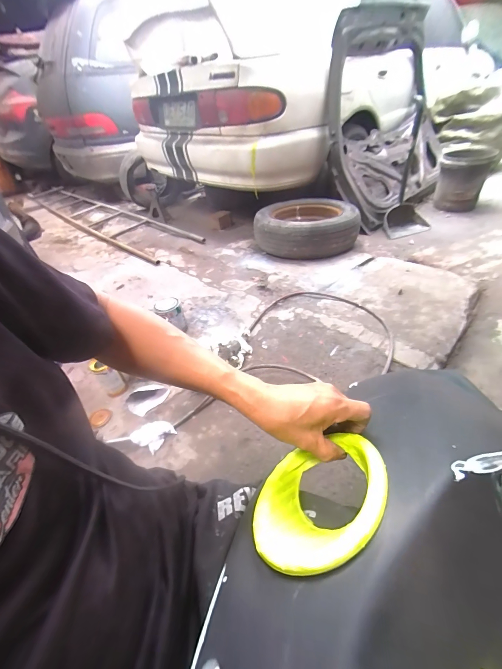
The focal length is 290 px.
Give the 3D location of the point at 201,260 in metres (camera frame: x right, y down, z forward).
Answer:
(-0.297, -0.444, 1.718)

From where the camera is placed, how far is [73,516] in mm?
200

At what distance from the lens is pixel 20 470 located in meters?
0.174

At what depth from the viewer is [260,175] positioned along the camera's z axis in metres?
1.632

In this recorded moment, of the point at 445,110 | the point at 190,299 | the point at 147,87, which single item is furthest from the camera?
the point at 445,110

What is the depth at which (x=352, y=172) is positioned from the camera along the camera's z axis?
1.710 m

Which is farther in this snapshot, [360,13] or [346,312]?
[360,13]

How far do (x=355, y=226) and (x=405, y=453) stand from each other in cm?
136.9

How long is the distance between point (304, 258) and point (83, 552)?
1.541 metres

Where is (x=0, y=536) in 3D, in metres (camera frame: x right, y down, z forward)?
(-0.135, 0.109, 0.155)

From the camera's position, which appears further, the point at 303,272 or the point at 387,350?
the point at 303,272

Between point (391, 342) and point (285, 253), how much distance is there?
779mm

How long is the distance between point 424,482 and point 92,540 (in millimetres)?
275

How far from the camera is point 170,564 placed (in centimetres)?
28.0

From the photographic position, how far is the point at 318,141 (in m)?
1.631

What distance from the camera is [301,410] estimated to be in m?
0.324

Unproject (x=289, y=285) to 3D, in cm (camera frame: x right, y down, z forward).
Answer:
(17.2, -21.9, 127.7)

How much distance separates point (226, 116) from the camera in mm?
1515

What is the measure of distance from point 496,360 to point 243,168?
1497mm

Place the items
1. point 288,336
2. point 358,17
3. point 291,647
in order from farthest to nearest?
point 358,17 → point 288,336 → point 291,647

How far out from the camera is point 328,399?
326 mm

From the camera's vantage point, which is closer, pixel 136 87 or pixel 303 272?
pixel 303 272

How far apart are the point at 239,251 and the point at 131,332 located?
1450 millimetres
